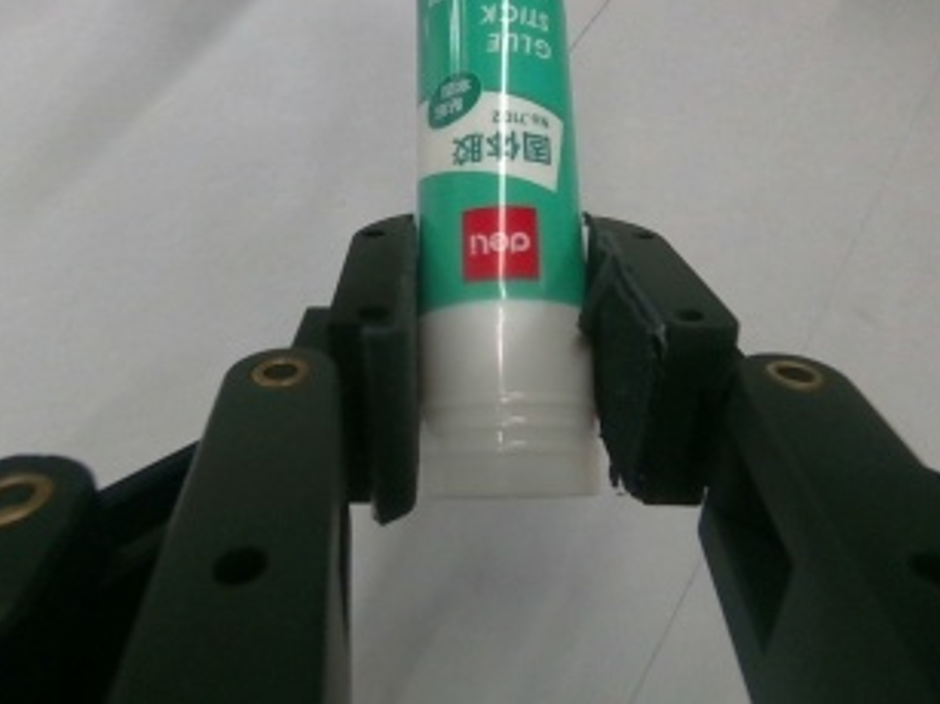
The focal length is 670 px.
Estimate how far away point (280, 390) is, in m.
0.065
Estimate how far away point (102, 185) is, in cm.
15.5
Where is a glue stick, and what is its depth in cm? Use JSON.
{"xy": [503, 347], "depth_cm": 7.8}
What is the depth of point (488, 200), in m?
0.082
